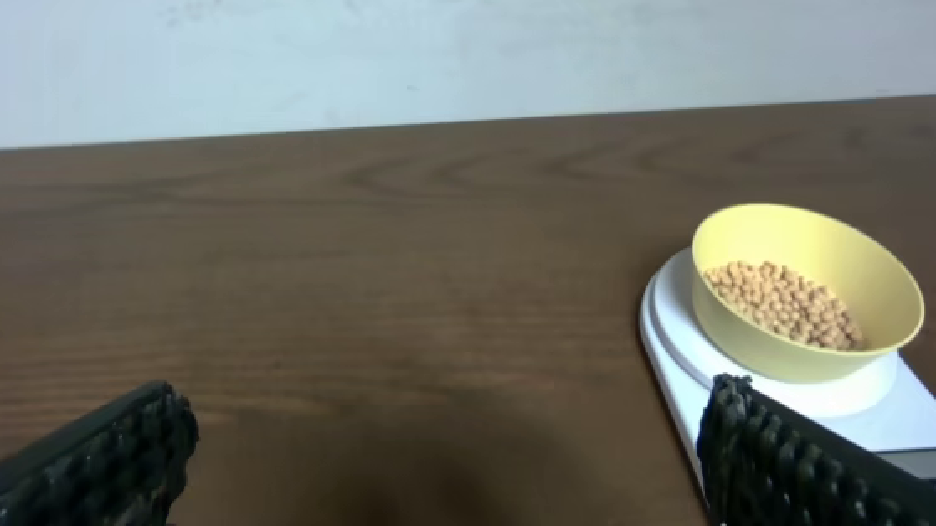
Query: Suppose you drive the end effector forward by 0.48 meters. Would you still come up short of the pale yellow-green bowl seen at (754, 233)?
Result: no
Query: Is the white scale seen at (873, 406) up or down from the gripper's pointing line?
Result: In the gripper frame, the vertical direction toward the white scale seen at (873, 406) is down.
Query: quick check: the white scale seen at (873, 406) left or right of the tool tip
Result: I'd say right.
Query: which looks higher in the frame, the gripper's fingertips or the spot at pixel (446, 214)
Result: The spot at pixel (446, 214) is higher in the frame.
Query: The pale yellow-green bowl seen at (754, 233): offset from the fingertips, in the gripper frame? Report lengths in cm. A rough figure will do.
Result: It's 20 centimeters to the right, 9 centimeters down and 25 centimeters forward in the gripper's frame.
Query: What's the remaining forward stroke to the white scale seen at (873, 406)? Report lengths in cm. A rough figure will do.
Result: Something like 16 centimeters.
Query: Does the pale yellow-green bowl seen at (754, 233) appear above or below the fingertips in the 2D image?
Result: The pale yellow-green bowl seen at (754, 233) appears above the fingertips in the 2D image.
